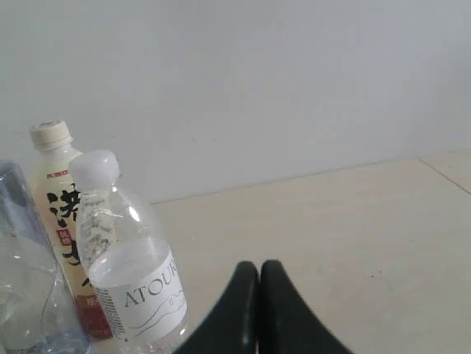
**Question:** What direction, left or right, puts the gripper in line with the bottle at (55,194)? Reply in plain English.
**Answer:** The bottle at (55,194) is positioned to the gripper's left.

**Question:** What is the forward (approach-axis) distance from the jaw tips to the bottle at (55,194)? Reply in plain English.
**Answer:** The approach-axis offset between the TCP and the bottle at (55,194) is 21.8 centimeters.

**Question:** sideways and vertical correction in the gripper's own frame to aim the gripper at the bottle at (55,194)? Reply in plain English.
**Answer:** The alignment correction needed for the bottle at (55,194) in the gripper's frame is 17.0 centimeters left and 5.8 centimeters down.

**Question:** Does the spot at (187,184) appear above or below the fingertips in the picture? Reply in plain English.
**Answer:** In the picture, the spot at (187,184) is above the fingertips.

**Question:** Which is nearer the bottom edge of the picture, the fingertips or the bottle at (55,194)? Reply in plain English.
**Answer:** The fingertips are closer to the bottom edge than the bottle at (55,194).

